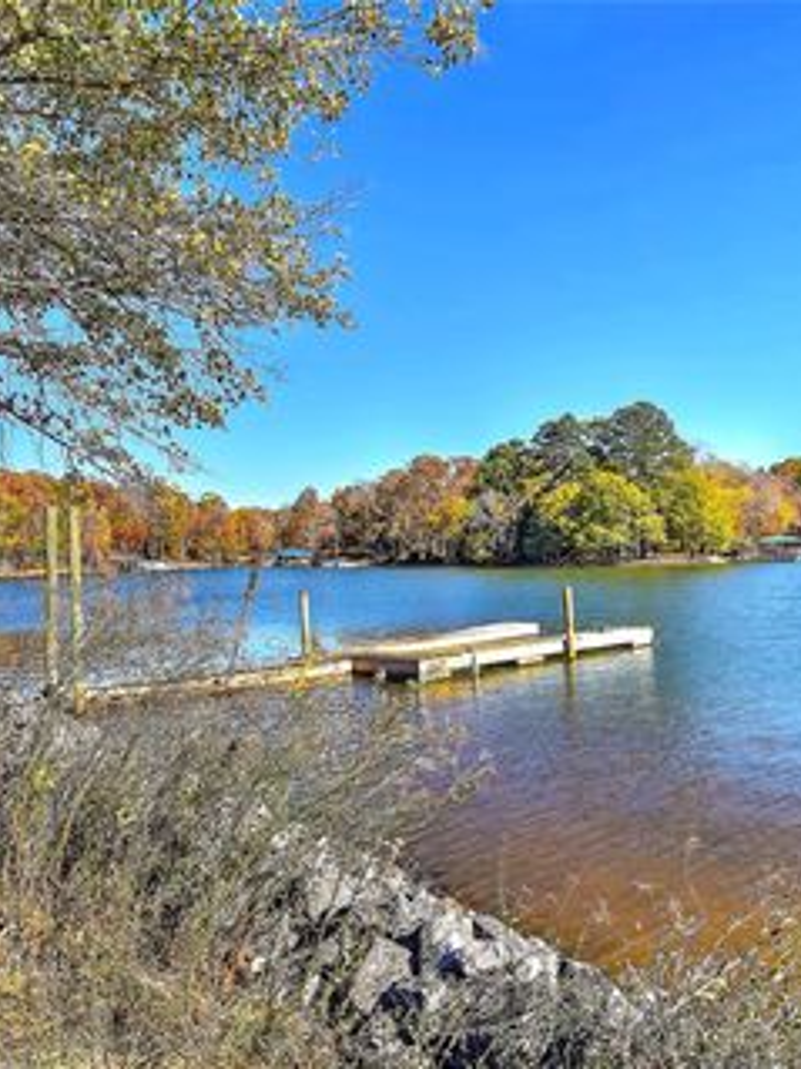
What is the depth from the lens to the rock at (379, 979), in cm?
351.4
